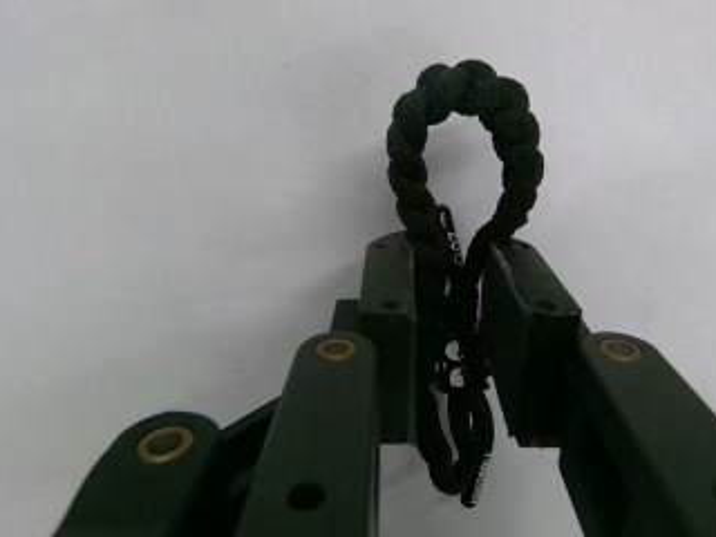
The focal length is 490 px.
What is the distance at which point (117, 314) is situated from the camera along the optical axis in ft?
0.409

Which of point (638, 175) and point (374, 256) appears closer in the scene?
point (374, 256)

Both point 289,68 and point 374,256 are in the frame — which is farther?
point 289,68

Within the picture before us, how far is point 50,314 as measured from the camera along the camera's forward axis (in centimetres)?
12.5

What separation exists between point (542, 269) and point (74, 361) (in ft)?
0.372

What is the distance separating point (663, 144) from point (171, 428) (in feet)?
0.414

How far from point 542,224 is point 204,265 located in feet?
0.278

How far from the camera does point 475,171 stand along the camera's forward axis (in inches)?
4.66

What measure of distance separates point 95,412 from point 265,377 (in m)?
0.044

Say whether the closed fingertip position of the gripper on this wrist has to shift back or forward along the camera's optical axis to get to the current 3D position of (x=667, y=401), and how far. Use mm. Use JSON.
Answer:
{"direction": "back", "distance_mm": 49}

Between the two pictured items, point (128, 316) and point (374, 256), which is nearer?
point (374, 256)

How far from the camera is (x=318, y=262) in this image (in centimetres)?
12.2

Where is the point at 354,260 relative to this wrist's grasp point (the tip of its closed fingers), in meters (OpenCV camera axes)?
(-0.020, -0.004, 0.012)

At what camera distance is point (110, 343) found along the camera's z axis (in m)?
0.125

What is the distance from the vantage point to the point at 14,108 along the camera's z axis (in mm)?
121

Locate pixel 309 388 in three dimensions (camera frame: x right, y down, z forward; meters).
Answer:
(-0.007, 0.017, 0.068)

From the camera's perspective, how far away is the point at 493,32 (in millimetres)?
115

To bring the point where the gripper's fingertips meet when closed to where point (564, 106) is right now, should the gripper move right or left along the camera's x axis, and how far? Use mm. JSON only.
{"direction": "right", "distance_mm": 32}

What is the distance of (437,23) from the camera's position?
116 millimetres

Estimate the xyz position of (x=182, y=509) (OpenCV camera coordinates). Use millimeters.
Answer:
(-19, 26, 54)

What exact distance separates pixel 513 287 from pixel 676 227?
6.7cm

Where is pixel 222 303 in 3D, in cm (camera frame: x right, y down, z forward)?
(-3.3, 0.9, 12.4)

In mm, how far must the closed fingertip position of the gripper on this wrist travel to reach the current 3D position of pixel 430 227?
22

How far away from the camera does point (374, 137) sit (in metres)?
0.119
